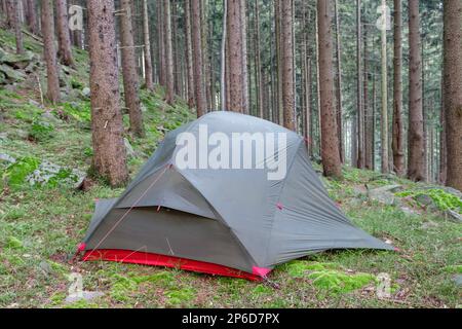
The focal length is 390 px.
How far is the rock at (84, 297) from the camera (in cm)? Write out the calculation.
Opposite edges: (65, 298), (103, 293)
Actual size ≈ 39.0 cm
Size in the image = √((103 - 65)² + (298 - 293)²) = 38 px
Distance from the camera = focal length × actual size / size in the image = 390 × 39.0 / 38 = 400.3 cm
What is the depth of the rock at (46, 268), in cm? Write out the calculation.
Opposite edges: (41, 260), (49, 274)
Actual size ≈ 18.3 cm
Size in the image = √((49 - 41)² + (274 - 260)²) = 16 px
Distance from the camera = focal length × actual size / size in the image = 390 × 18.3 / 16 = 446.1 cm
